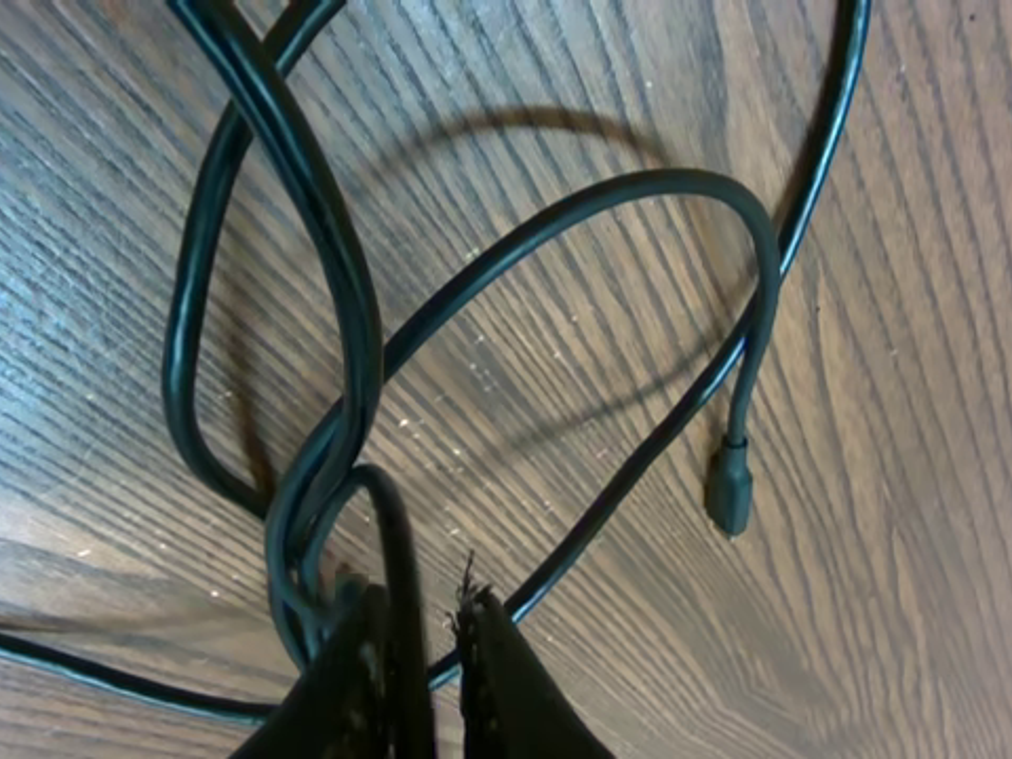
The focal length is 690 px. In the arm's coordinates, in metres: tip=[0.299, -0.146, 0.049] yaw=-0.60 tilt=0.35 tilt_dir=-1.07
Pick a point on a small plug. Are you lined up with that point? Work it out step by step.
Small plug: pixel (728, 485)
Going straight down, the gripper lands at: (350, 397)
Offset right in the picture ≈ 0.106 m
Offset up in the picture ≈ -0.054 m
Picture right, in the arm's axes = (cos(yaw), sin(yaw)) = (cos(-0.60), sin(-0.60)) = (0.825, -0.565)
Picture up, in the arm's axes = (-sin(yaw), cos(yaw)) = (0.565, 0.825)
Move = offset right · picture right + offset up · picture up = 0.106 · (0.825, -0.565) + (-0.054) · (0.565, 0.825) = (0.057, -0.104) m
Goal = tip + move = (0.299, -0.146) + (0.057, -0.104) = (0.356, -0.250) m
Distance to move = √(0.057² + (-0.104)²) = 0.119 m
Lined up (within 0.02 m)? 0.119 ≥ 0.02, so no
